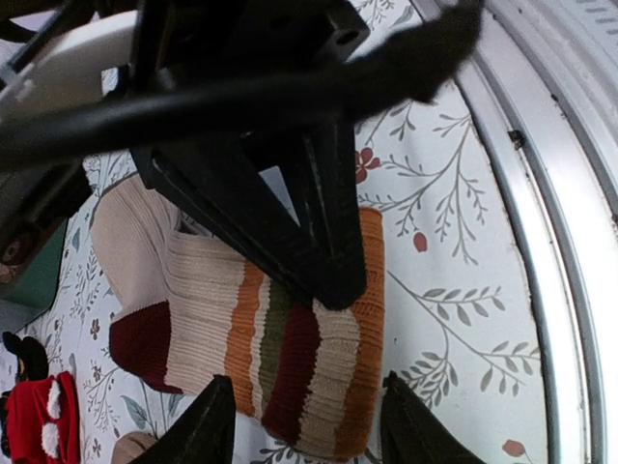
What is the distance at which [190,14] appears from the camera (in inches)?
2.54

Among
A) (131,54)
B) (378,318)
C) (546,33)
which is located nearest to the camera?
(131,54)

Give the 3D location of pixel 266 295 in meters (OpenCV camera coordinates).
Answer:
(-0.017, 0.029, 0.136)

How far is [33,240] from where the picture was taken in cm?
7.7

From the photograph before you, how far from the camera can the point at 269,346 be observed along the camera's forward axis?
4.95 inches

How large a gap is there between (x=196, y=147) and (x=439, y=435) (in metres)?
0.09

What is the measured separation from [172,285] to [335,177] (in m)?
0.11

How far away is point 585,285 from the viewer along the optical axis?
88 millimetres

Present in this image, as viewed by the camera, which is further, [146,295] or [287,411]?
[146,295]

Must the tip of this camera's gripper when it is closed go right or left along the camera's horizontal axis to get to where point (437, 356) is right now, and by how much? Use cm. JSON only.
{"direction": "right", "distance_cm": 4.7}

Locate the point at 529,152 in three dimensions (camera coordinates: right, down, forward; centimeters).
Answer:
(9.5, -3.2, 11.5)

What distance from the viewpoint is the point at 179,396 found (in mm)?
152

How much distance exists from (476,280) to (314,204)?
0.07 meters

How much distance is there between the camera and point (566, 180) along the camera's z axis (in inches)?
4.06

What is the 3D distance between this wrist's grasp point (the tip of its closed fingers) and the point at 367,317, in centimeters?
3.1

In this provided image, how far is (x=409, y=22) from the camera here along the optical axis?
177 mm

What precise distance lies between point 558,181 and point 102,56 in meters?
0.16

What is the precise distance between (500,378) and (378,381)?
0.148 ft

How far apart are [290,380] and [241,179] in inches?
2.59

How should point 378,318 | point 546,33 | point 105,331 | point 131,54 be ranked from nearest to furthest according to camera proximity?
1. point 131,54
2. point 378,318
3. point 546,33
4. point 105,331

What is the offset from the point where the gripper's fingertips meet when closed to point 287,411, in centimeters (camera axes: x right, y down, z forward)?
(-0.6, 0.8, 0.1)

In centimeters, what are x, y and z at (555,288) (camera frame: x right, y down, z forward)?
(9.0, 2.2, 9.4)

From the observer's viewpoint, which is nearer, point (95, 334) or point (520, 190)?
point (520, 190)

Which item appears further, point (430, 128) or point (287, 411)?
point (430, 128)

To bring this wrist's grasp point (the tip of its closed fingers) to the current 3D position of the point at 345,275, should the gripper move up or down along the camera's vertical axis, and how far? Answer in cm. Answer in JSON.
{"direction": "up", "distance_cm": 3.6}

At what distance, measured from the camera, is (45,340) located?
25.6cm

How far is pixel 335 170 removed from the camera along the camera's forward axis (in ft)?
0.35
